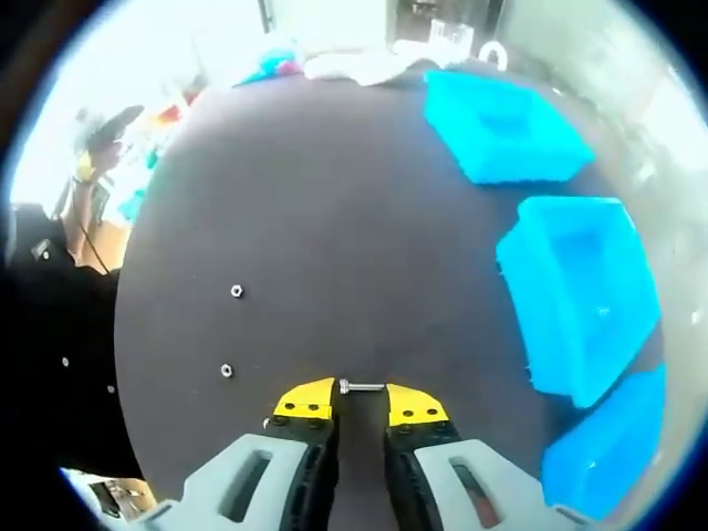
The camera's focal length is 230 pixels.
point (240, 241) or point (346, 403) farther away: Point (240, 241)
larger camera distance point (446, 402) or point (384, 189): Point (384, 189)
distance from camera to point (487, 250): 6 in
Distance (point (376, 273), point (384, 189)): 3 in
point (364, 231) observed depth: 6 in
distance from camera to point (376, 273): 6 in
